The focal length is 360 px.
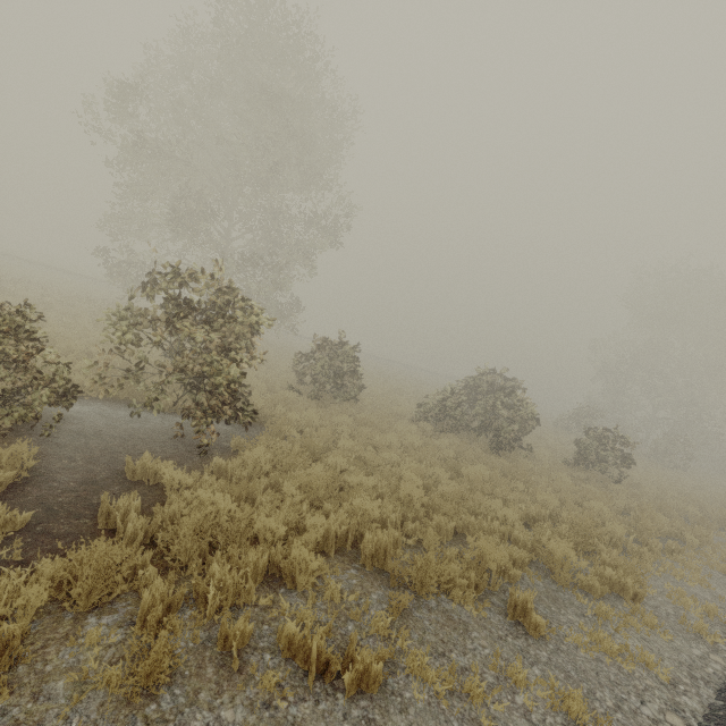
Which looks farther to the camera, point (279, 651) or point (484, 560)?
point (484, 560)

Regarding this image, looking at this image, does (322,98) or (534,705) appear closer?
(534,705)

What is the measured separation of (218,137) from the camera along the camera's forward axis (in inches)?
706

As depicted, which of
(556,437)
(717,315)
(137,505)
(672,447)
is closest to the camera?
(137,505)

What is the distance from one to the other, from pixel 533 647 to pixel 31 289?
25.0 meters

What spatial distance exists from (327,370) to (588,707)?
10549 millimetres

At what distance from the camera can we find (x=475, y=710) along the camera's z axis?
3.46 m

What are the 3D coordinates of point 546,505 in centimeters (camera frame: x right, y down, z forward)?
(490, 381, 972)

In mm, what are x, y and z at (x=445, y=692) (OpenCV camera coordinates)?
(795, 3184, 3508)

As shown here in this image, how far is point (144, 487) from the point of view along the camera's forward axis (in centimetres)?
571

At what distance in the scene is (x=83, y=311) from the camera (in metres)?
16.5

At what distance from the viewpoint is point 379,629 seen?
4.00 metres

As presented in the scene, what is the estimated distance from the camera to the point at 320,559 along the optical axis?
444 centimetres

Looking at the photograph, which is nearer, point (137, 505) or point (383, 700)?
point (383, 700)

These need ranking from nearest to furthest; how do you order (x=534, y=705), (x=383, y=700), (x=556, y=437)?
1. (x=383, y=700)
2. (x=534, y=705)
3. (x=556, y=437)

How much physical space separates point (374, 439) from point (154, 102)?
2240 cm

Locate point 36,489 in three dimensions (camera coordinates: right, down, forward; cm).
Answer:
(-444, 172, 494)

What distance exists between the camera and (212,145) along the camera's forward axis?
23.1m

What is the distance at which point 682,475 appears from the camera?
83.2 ft

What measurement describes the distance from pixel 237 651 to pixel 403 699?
1.59m

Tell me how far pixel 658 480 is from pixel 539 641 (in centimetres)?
1865

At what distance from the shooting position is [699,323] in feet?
113

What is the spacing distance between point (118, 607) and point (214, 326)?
5.17m
